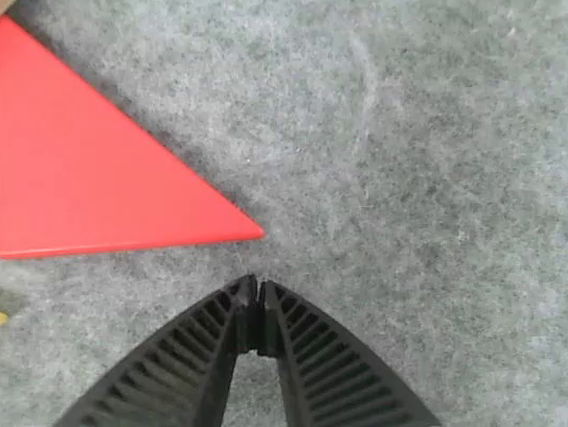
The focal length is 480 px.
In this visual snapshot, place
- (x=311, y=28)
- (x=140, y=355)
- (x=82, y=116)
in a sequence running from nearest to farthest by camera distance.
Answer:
(x=140, y=355), (x=82, y=116), (x=311, y=28)

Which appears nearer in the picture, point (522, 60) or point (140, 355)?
point (140, 355)

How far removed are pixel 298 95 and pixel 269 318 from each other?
0.07m

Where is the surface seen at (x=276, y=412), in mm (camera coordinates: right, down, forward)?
(-2, 55, 133)

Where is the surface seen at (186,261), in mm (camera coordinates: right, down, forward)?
(-28, 14, 135)

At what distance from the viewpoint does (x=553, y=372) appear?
144 mm

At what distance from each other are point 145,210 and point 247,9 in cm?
6.9

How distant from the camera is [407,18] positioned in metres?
0.15

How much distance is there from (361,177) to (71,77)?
0.277 ft

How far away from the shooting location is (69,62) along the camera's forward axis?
13.9 centimetres

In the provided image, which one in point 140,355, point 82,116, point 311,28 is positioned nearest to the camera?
point 140,355

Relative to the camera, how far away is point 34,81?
127mm

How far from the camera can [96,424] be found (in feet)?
0.26

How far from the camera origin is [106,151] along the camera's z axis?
12.7 centimetres

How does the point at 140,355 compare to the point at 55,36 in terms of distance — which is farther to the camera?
the point at 55,36

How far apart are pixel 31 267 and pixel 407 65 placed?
0.406 ft

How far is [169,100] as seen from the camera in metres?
0.14

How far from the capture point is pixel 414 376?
0.457 feet

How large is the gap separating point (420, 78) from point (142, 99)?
8.4 cm

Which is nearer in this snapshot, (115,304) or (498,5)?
(115,304)

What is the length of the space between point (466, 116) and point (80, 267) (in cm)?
12.3

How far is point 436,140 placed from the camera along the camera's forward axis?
147mm

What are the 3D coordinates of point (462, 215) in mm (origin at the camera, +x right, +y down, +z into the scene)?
(55, 0, 146)
